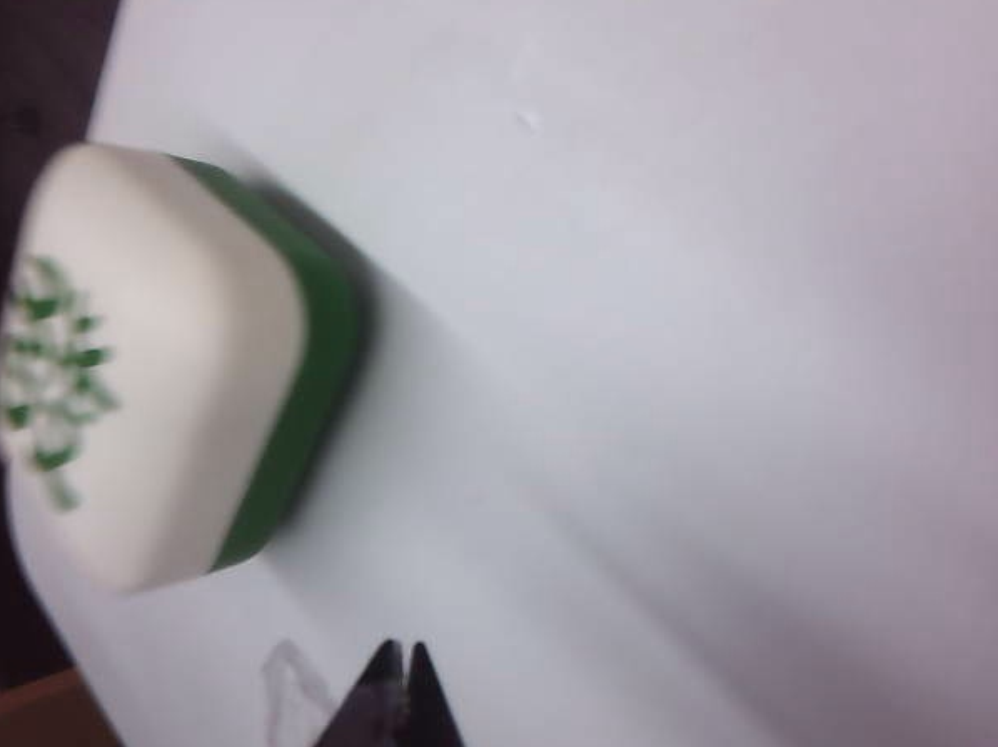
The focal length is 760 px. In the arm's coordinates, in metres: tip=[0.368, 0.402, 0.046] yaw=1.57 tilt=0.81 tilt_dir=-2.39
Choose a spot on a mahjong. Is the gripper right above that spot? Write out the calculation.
Mahjong: at (166, 367)
Where the gripper would land: (655, 544)
Offset right in the image ≈ -0.088 m
Offset up in the image ≈ 0.035 m
Image right, in the arm's axes = (cos(yaw), sin(yaw)) = (cos(1.57), sin(1.57)) = (0.001, 1.000)
Image up, in the arm's axes = (-sin(yaw), cos(yaw)) = (-1.000, 0.001)
Move = offset right × image right + offset up × image up = -0.088 × (0.001, 1.000) + 0.035 × (-1.000, 0.001) = (-0.035, -0.088) m
New position = tip + move = (0.368, 0.402) + (-0.035, -0.088) = (0.333, 0.314) m
Length of the move = √((-0.035)² + (-0.088)²) = 0.095 m
Lined up (within 0.02 m)? 0.095 ≥ 0.02, so no
